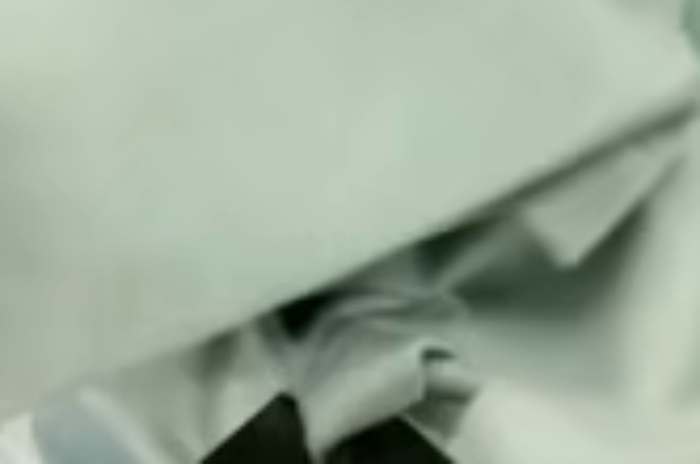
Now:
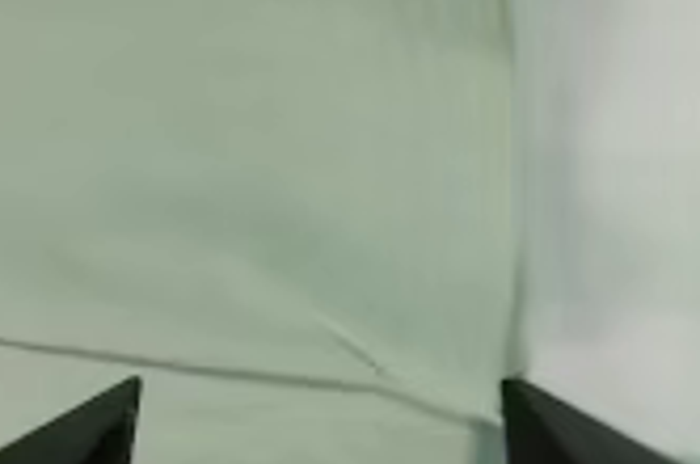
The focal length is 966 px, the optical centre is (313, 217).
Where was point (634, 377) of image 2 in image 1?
out of view
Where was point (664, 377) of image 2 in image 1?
out of view
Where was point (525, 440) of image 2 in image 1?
on the gripper
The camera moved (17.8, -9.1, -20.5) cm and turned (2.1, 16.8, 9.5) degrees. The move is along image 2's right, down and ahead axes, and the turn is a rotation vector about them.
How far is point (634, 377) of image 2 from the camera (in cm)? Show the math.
In image 1: out of view, so can't triangulate
Depth by eye ≈ 24.3 cm
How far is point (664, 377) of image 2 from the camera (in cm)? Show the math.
In image 1: out of view, so can't triangulate
Depth by eye ≈ 24.0 cm
